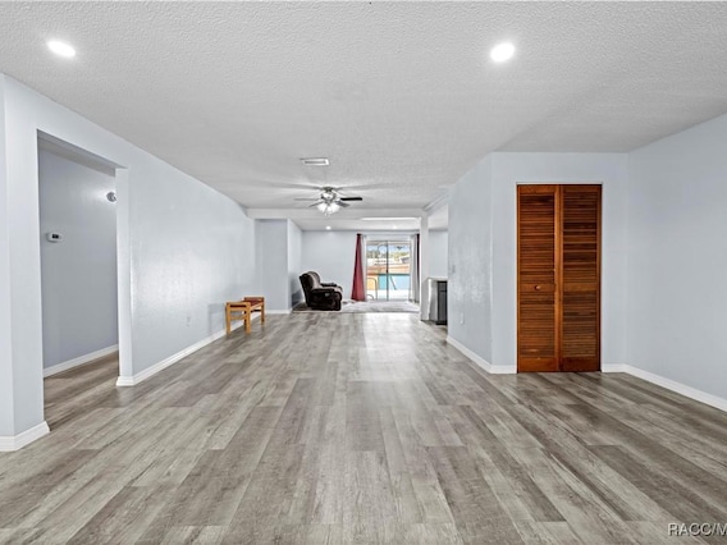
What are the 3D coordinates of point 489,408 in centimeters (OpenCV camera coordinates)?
(100, 109, 321)

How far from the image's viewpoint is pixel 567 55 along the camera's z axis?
2266mm

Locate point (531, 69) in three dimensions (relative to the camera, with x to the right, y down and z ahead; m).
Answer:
(1.01, -1.22, 2.43)

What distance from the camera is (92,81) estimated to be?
2.52 m

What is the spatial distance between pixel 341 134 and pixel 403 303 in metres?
9.01

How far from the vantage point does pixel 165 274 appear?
14.9ft

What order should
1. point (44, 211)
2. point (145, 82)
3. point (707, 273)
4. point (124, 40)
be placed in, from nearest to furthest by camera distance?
1. point (124, 40)
2. point (145, 82)
3. point (707, 273)
4. point (44, 211)

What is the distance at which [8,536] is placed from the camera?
5.42 feet

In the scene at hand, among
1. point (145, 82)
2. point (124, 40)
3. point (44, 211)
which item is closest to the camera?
point (124, 40)

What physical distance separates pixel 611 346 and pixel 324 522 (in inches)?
153

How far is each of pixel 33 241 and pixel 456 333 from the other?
4.83 metres

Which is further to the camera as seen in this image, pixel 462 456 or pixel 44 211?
pixel 44 211

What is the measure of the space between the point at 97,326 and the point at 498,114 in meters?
5.17

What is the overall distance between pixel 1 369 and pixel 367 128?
3116mm

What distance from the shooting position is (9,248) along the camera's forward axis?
2469mm

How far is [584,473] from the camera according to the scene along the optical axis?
7.27 ft

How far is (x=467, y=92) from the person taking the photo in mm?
2733

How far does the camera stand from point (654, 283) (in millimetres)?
4005

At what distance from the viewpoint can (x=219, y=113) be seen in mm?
3052

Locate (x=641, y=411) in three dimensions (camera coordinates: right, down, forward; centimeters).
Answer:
(217, 109, 318)

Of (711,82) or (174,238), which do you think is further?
(174,238)

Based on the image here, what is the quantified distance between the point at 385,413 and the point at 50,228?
13.5 feet

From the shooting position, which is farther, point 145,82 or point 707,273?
point 707,273
